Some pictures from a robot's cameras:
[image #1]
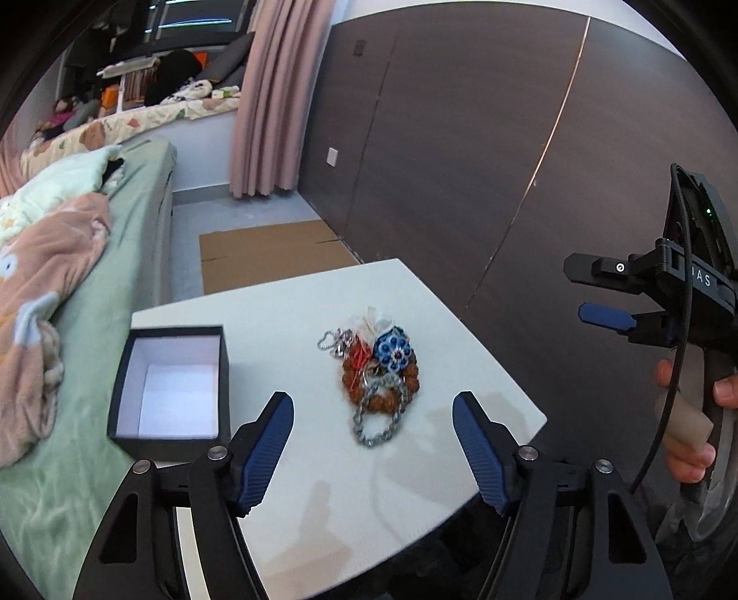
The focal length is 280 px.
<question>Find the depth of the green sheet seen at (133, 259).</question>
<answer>36.5 centimeters</answer>
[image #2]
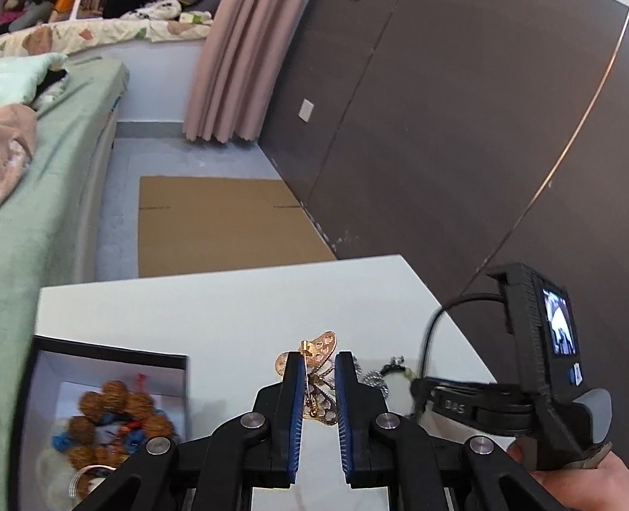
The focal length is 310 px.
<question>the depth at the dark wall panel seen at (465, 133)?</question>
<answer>66.4 centimeters</answer>
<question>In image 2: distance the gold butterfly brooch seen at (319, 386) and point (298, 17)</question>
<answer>165.9 centimeters</answer>
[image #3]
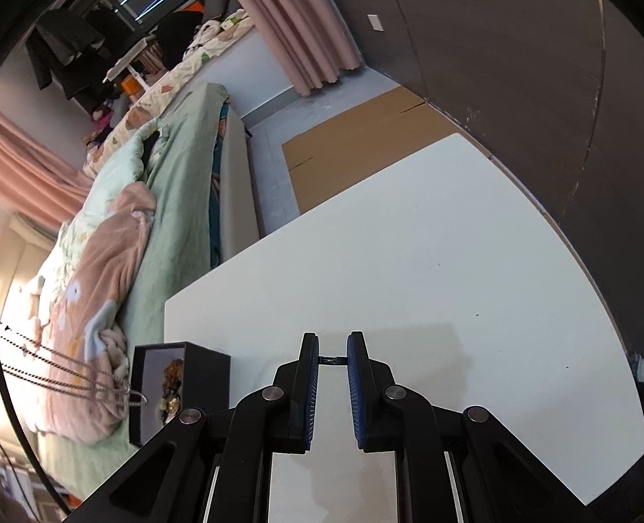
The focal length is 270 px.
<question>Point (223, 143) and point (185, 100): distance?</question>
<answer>55.7 centimeters</answer>
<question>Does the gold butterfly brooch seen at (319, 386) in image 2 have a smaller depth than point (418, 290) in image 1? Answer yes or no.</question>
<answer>yes</answer>
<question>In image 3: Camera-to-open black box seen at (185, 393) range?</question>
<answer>18.1 centimeters</answer>
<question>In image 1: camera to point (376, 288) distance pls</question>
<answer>42.2 centimeters</answer>
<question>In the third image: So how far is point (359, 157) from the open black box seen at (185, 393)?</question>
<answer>95.2 centimeters</answer>
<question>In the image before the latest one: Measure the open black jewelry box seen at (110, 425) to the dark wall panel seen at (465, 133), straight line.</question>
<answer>83.5 centimeters</answer>
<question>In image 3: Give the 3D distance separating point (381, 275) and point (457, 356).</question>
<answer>8.9 centimeters</answer>
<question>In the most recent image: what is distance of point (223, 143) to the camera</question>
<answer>95.6 centimeters</answer>
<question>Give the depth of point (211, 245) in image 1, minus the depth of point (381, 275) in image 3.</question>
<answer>89.9 centimeters</answer>
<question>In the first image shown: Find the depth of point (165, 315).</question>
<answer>29.1 centimeters</answer>
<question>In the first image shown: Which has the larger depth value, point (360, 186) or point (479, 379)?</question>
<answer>point (360, 186)</answer>
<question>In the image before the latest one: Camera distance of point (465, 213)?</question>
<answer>68.4 centimeters</answer>
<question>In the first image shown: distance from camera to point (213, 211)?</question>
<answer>134.1 centimeters</answer>
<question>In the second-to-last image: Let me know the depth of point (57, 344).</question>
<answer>12.6 centimeters</answer>
